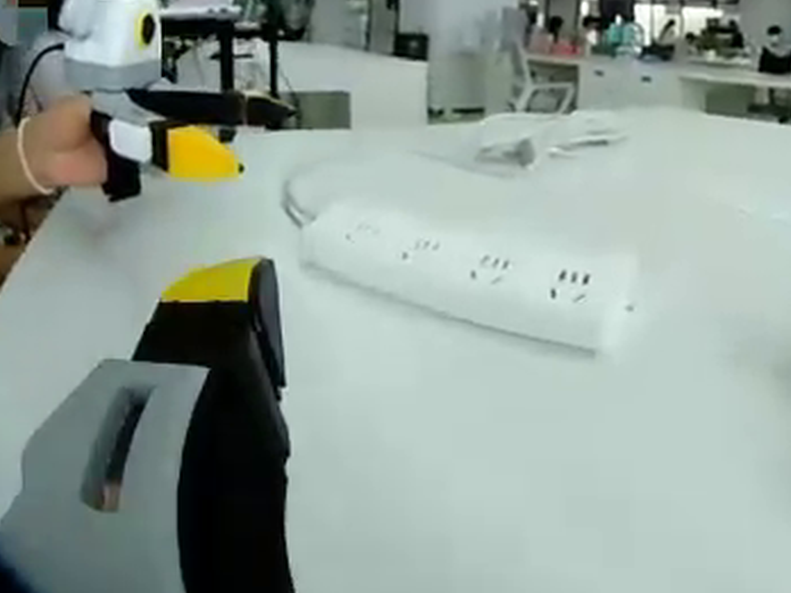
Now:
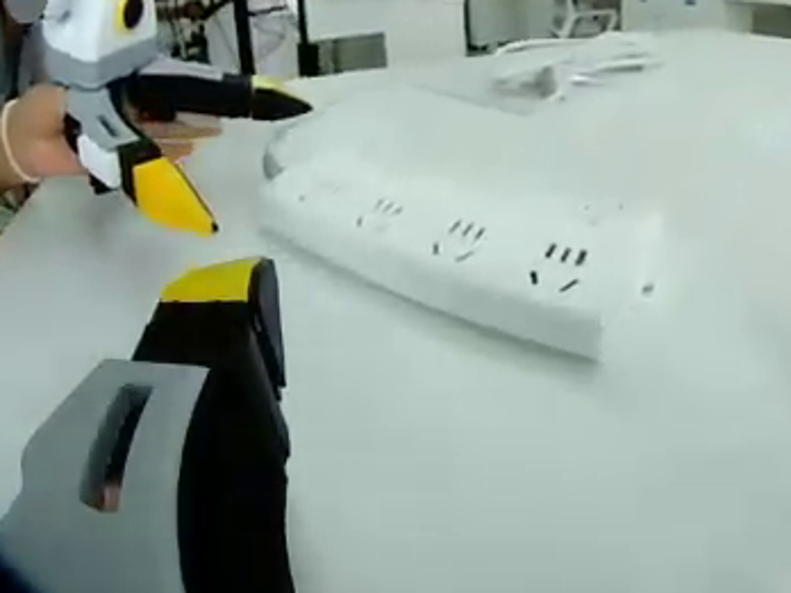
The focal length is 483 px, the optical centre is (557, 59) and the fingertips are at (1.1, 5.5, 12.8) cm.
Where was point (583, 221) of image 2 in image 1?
[572, 254]
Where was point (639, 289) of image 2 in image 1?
[622, 307]
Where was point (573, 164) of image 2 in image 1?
[557, 222]
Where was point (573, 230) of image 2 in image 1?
[565, 259]
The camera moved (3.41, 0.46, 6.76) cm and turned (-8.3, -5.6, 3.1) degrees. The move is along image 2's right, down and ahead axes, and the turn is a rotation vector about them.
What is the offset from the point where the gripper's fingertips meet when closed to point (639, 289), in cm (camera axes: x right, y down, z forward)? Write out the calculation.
In image 1: (622, 307)
Lens distortion: too large to triangulate
Depth by eye ≈ 18.9 cm
Right of the camera ≈ 3.6 cm
Down from the camera ≈ 9.9 cm
From the fingertips = (right, down, depth) - fingertips = (3.6, 9.9, 18.9) - (1.1, 5.5, 12.8) = (2.5, 4.4, 6.1) cm
If I closed now, would that point be between the fingertips? no
